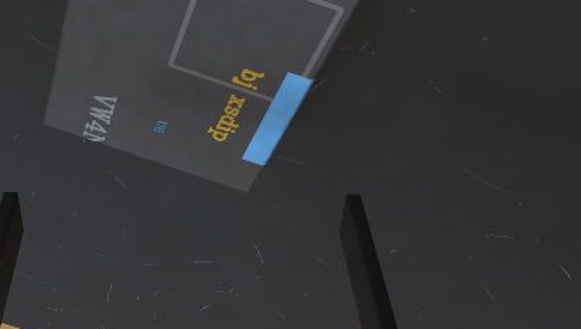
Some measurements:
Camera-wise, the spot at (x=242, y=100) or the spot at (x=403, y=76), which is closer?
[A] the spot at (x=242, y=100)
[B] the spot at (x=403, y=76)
A
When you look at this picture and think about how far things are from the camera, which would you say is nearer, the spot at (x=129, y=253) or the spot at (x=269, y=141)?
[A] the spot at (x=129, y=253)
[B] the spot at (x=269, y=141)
B
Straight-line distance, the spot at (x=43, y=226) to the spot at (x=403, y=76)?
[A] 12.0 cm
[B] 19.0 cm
B
